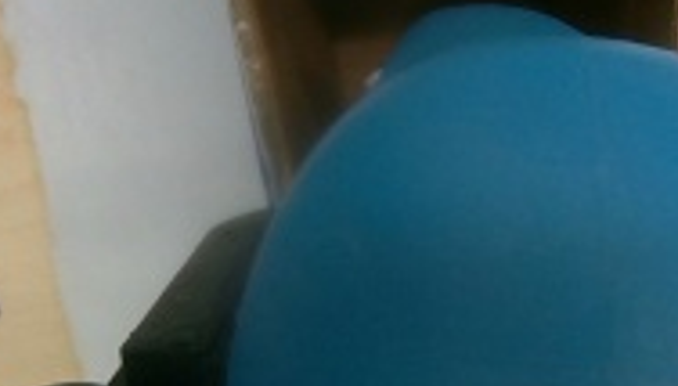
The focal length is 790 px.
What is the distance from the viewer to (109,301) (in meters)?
0.377

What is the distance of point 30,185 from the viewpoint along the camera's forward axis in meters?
0.380

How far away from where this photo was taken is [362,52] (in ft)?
1.088

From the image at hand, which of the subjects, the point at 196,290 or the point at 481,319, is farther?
the point at 196,290

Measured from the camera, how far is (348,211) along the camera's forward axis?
7.4 centimetres

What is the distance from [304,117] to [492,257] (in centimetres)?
16.0

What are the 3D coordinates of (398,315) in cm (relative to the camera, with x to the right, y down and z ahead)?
(0.5, 1.1, 6.9)

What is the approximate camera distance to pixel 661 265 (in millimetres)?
66

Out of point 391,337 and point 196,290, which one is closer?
point 391,337

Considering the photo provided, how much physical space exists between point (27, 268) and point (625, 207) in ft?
1.208

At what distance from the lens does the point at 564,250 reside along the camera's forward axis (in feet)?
0.218

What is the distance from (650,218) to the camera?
67 millimetres

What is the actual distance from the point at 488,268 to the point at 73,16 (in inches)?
12.45

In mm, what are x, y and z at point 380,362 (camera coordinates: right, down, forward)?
(4, 15, 68)

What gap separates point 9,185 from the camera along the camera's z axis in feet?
1.253

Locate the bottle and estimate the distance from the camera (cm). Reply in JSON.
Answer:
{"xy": [560, 268], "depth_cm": 6.6}

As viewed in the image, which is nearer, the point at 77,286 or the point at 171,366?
the point at 171,366
